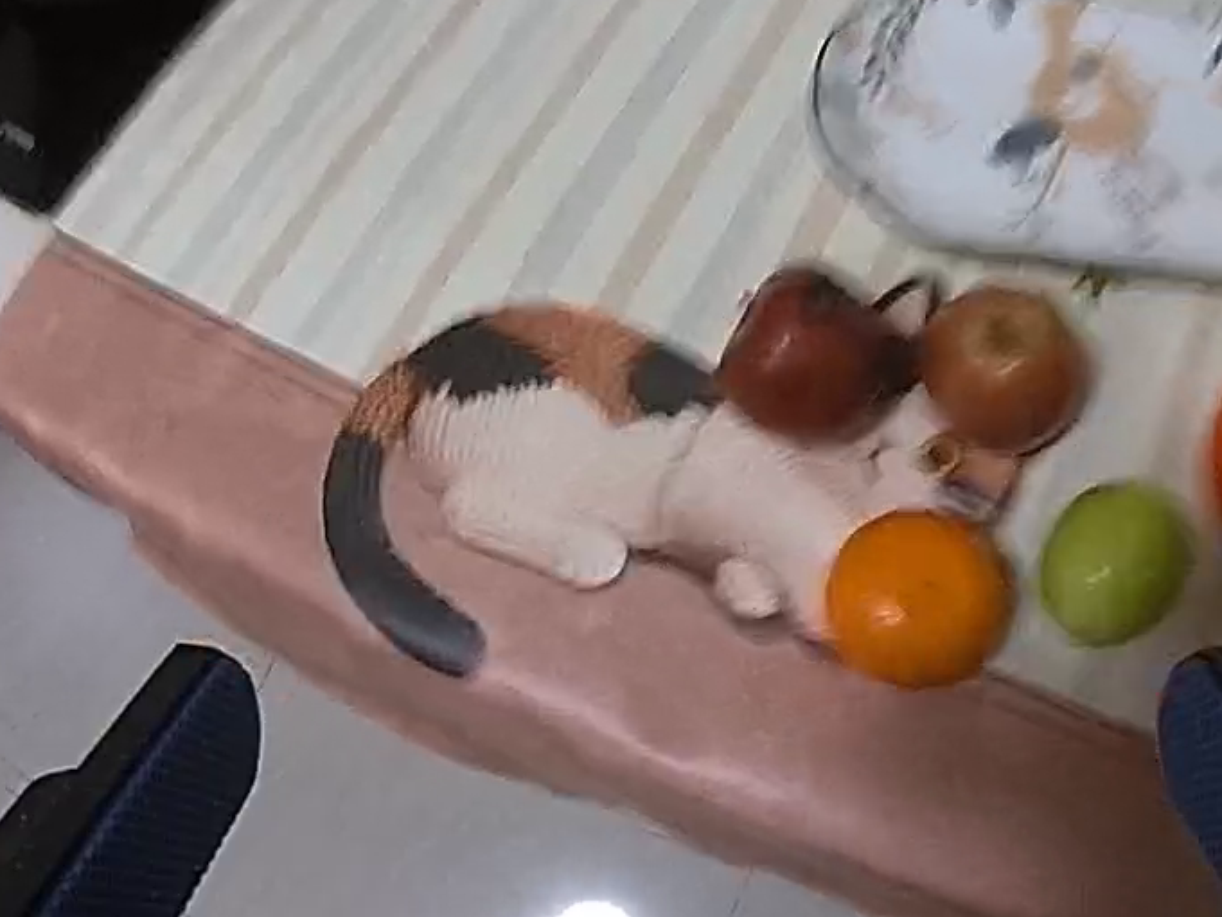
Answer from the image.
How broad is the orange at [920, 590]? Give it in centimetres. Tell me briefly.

Looks like 6.5 cm.

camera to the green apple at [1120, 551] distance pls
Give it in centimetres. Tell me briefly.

Approximately 35.5 cm.

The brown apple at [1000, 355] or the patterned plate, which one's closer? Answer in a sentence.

That's the brown apple.

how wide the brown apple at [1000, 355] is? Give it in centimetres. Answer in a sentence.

It's about 5.7 cm across.

